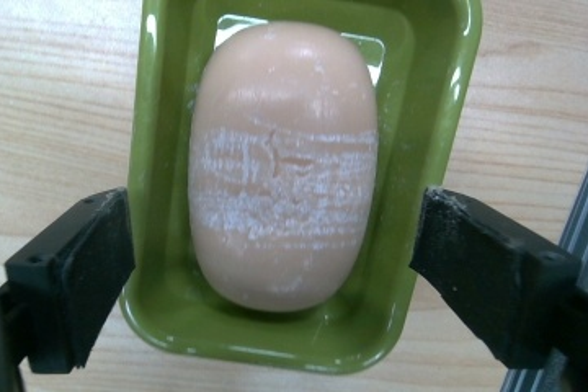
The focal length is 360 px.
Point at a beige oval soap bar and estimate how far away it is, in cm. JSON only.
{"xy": [285, 134], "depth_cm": 7.7}
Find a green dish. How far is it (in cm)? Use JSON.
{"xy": [417, 36], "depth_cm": 11.7}
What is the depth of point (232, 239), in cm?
8.5
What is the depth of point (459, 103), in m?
0.100
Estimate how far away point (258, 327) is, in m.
0.123
